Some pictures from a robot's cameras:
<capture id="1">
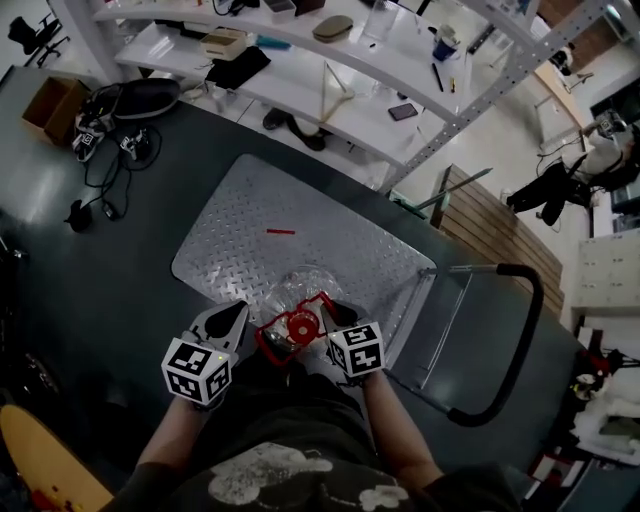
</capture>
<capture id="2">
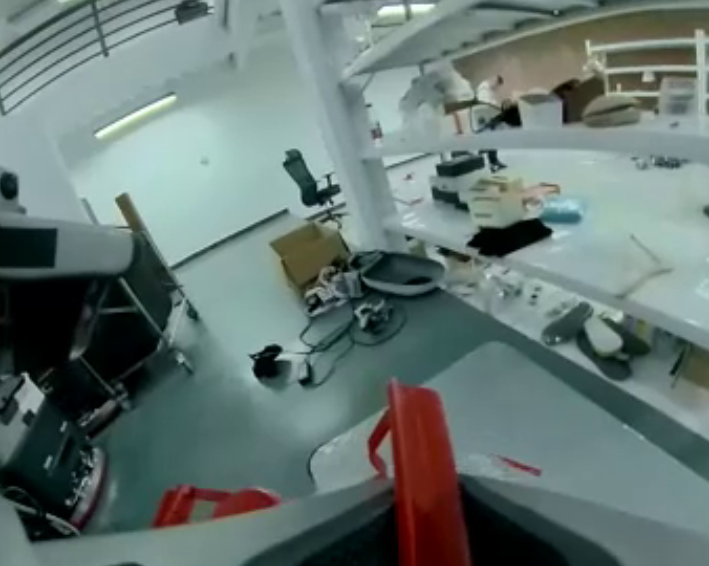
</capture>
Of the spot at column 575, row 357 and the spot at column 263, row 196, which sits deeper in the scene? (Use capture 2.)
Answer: The spot at column 263, row 196
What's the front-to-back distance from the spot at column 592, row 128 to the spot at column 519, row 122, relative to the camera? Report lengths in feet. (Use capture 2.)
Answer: 1ft
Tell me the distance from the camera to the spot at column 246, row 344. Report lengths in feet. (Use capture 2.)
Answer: 6ft
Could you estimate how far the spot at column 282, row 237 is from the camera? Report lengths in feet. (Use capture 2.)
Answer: 8ft
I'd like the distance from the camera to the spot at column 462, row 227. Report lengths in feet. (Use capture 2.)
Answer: 5ft
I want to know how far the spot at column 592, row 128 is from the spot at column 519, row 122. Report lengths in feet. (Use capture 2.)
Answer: 1ft
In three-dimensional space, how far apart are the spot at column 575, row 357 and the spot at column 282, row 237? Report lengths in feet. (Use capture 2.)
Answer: 7ft
